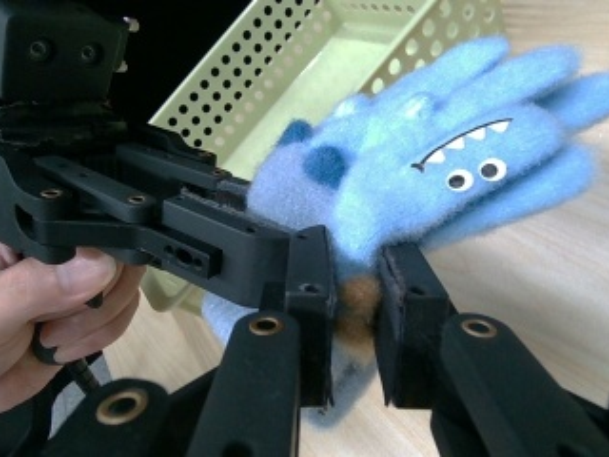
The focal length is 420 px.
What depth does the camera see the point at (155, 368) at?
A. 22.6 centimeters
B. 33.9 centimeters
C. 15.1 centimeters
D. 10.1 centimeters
B
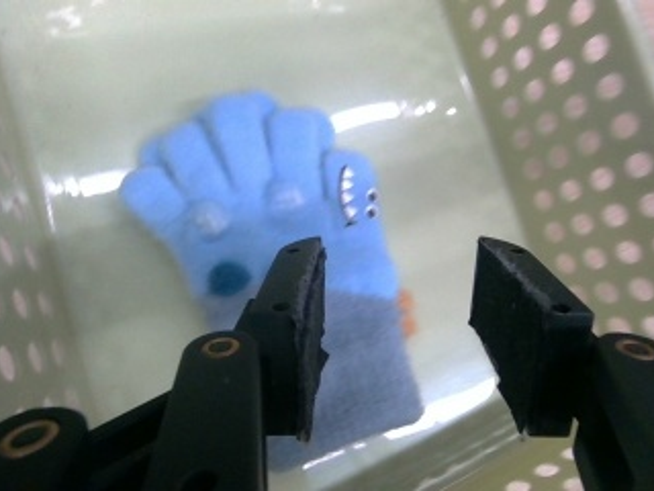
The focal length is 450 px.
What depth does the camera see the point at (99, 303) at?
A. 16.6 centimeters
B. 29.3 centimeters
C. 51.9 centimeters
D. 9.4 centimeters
A
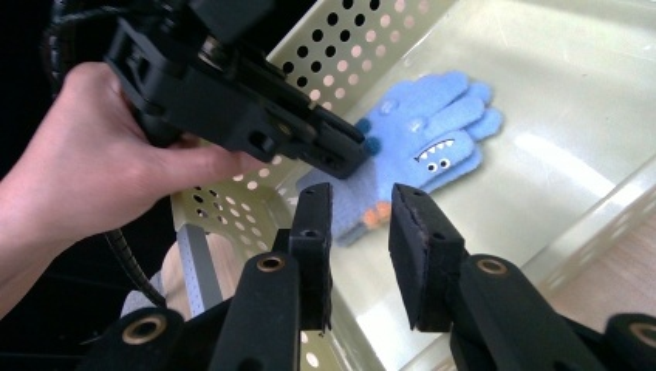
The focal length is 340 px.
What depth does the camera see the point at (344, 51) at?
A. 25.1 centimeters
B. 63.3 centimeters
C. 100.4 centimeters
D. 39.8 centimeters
A
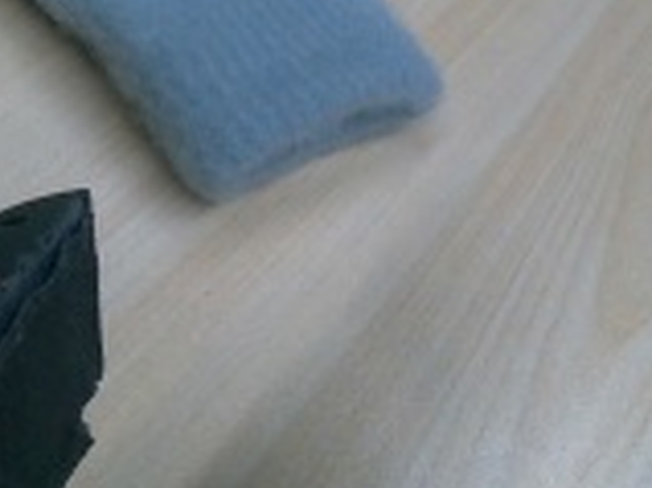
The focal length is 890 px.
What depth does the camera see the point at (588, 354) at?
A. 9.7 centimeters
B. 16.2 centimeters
B
